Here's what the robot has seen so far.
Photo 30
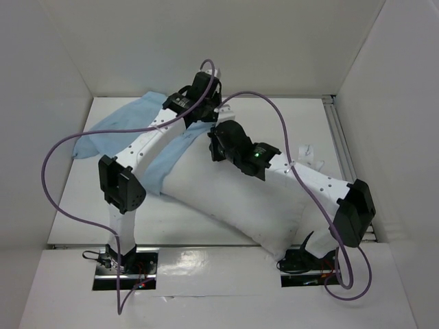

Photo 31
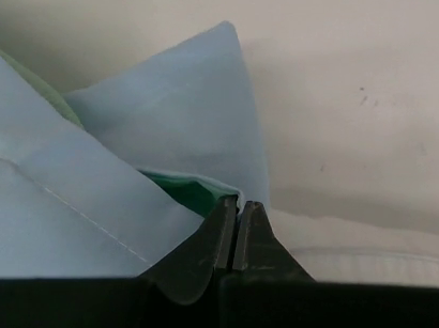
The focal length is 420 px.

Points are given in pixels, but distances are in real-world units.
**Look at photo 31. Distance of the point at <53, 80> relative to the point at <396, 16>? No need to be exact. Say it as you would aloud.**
Three hundred thirty-two millimetres

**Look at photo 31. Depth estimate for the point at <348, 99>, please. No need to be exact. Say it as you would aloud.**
Four hundred seven millimetres

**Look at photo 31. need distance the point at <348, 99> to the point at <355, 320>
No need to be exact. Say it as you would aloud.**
Four hundred one millimetres

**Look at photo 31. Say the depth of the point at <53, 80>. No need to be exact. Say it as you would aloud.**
Three hundred fifty-one millimetres

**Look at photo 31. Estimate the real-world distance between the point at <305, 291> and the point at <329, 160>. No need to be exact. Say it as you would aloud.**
Three hundred eighty-seven millimetres

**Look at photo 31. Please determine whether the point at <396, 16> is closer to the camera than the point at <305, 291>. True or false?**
False

